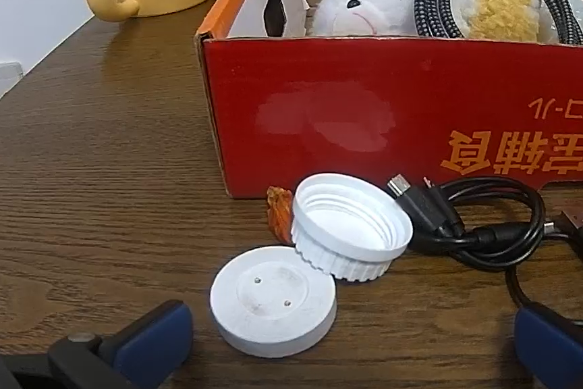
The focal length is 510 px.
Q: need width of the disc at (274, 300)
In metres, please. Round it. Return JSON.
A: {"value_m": 0.04}
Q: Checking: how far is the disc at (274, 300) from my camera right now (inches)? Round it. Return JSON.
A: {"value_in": 6}
